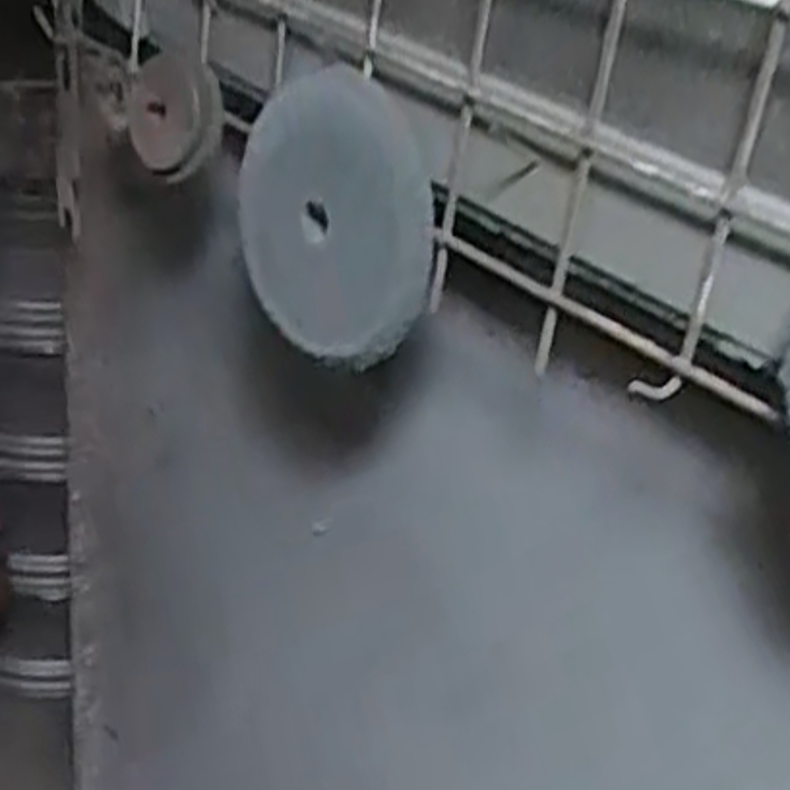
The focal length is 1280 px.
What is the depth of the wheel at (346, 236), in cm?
49.4
